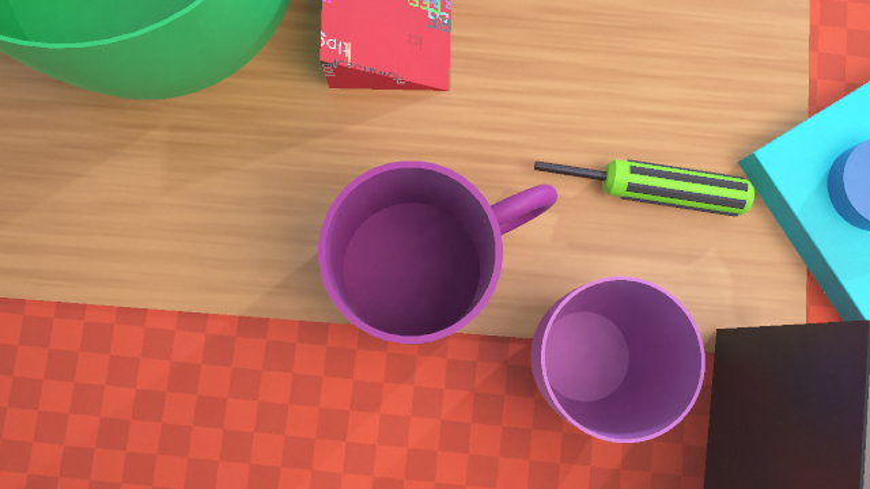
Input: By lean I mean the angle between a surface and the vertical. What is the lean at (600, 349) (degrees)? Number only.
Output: 90
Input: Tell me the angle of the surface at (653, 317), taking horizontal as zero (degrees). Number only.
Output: 83
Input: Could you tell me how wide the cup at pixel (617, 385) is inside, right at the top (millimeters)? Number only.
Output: 66
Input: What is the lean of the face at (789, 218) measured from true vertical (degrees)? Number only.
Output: 1
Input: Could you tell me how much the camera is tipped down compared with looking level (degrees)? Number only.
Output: 82
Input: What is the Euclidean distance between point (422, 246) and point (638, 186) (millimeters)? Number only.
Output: 115
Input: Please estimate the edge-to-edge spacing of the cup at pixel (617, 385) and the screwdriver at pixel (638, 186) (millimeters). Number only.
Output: 54
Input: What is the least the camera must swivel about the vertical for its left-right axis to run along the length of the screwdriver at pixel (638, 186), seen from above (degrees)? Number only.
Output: 9
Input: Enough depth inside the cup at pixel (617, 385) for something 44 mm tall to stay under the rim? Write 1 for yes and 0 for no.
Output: 1
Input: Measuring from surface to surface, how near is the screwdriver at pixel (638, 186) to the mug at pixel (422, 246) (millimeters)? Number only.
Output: 25
